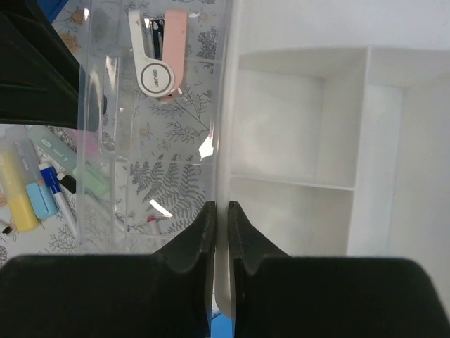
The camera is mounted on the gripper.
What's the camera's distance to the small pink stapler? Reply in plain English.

The small pink stapler sits about 19.1 cm away.

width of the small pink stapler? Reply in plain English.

roughly 3.5 cm

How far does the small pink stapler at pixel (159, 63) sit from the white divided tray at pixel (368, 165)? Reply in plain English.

Approximately 20.5 cm.

